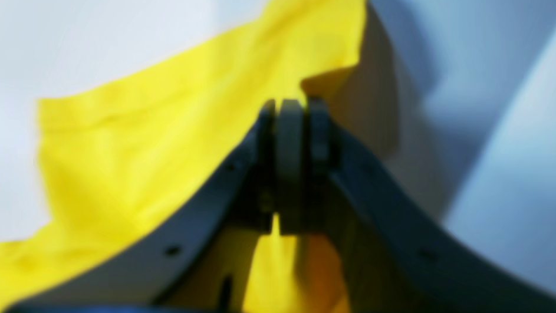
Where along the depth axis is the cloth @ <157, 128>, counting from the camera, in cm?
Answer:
16.8 cm.
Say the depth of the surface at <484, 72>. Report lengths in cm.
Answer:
13.1 cm.
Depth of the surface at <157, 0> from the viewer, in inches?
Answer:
7.4 in.
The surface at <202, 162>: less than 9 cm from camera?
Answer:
Nope.
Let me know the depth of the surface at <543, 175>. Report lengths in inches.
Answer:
4.9 in.
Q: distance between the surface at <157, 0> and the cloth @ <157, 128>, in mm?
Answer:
79 mm.
